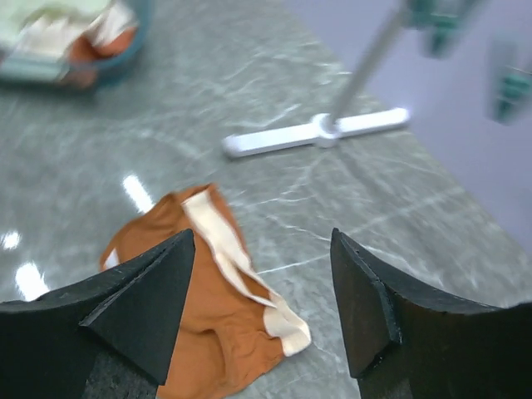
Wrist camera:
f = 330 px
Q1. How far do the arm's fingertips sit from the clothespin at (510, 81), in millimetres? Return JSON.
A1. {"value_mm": 170}

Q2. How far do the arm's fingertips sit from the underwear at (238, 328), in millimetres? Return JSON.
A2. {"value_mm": 300}

